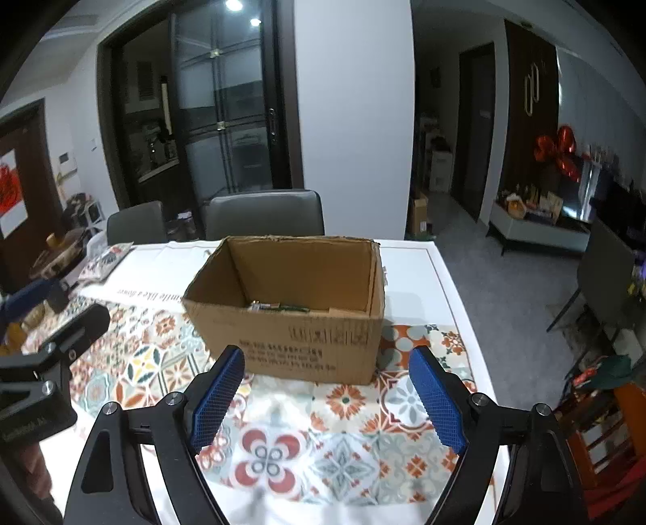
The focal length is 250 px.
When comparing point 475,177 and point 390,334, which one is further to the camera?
point 475,177

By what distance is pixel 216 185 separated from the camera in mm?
1474

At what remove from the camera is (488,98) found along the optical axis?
1.64 metres

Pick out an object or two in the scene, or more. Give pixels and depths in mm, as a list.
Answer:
- cardboard box (291,318): 240 mm

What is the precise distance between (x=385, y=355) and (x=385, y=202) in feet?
3.79

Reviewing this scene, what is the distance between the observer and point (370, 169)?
1237mm

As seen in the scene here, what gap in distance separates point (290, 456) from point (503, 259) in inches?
89.39

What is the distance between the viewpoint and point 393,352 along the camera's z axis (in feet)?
1.21

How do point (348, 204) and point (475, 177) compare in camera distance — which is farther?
point (475, 177)

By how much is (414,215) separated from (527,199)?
1.44 meters

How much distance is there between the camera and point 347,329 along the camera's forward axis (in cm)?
24.0

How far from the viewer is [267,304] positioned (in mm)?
434

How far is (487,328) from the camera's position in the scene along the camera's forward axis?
1.25 meters

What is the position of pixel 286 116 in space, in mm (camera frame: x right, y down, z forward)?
(-208, -839, 1085)

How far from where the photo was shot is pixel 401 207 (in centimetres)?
135.7

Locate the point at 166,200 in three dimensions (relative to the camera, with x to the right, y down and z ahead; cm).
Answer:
(-160.3, -77.2, 202.7)

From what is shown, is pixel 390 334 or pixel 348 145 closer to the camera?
pixel 390 334

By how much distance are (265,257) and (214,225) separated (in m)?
0.44
